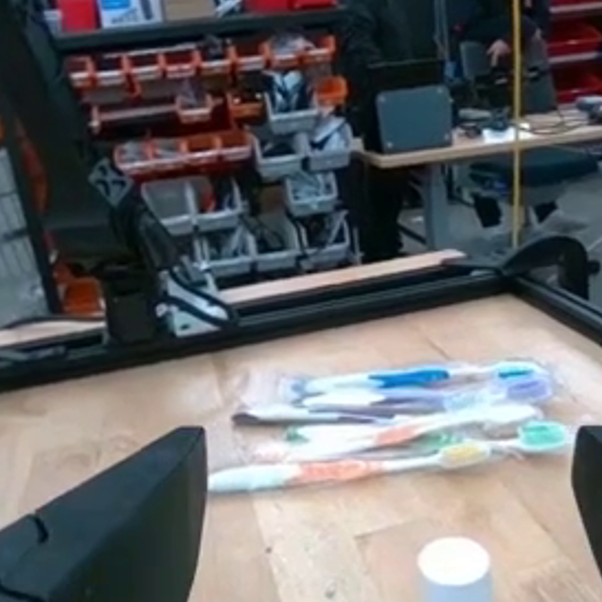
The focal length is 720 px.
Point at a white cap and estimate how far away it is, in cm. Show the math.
Position in the image: (453, 561)
Edges: (425, 586), (491, 583)
Apparent size = sqrt((491 - 425)^2 + (586 - 583)^2) = 66 px
Actual size: about 2.0 cm
Distance from the camera = focal length * actual size / apparent size = 720 * 2.0 / 66 = 21.8 cm
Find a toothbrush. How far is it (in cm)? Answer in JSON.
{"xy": [545, 437], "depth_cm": 43.6}
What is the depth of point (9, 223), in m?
2.582
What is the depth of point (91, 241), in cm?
59.8
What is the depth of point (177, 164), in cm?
225.1
